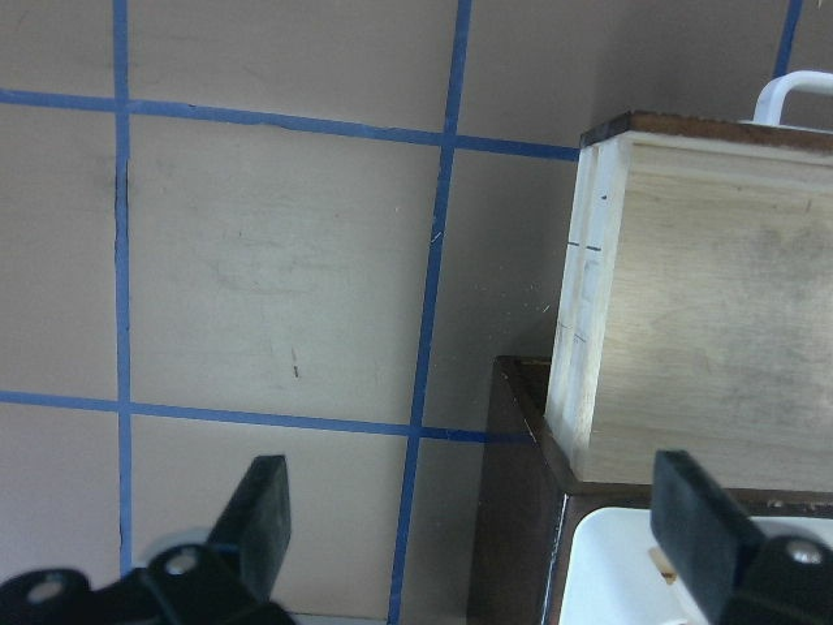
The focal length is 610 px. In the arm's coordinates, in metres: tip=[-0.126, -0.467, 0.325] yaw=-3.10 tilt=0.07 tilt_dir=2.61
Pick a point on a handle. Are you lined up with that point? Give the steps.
Handle: at (808, 81)
Spot straight below the gripper: (427, 261)
Gap right in the picture: about 0.193 m
Gap up in the picture: about 0.111 m
Picture right, in the arm's axes = (cos(yaw), sin(yaw)) = (cos(-3.10), sin(-3.10)) = (-0.999, -0.042)
Picture up, in the arm's axes = (-sin(yaw), cos(yaw)) = (0.042, -0.999)
Move = gap right * picture right + gap up * picture up = 0.193 * (-0.999, -0.042) + 0.111 * (0.042, -0.999) = (-0.188, -0.119) m
Target = tip + move = (-0.126, -0.467) + (-0.188, -0.119) = (-0.314, -0.586) m
Length of the move = sqrt((-0.188)^2 + (-0.119)^2) = 0.222 m
Lined up (within 0.02 m)? 0.222 >= 0.02, so no
